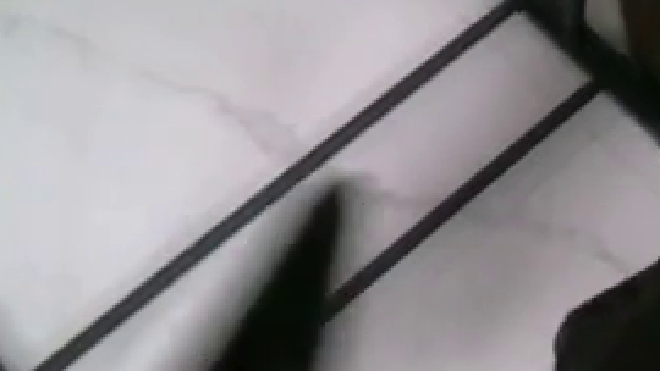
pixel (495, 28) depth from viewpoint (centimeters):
90.3
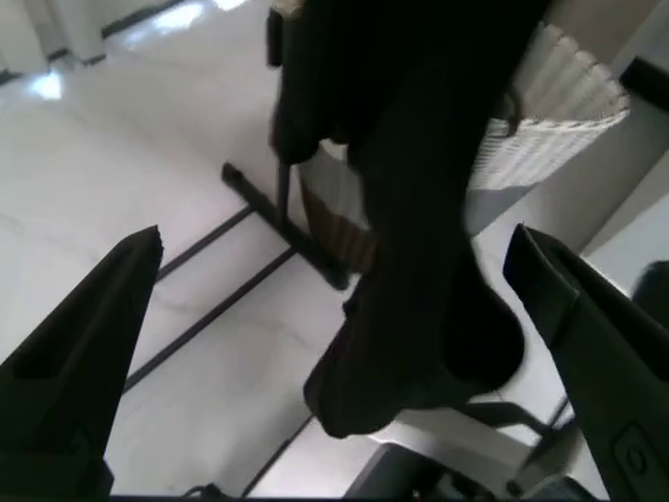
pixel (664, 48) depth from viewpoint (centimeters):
132.4
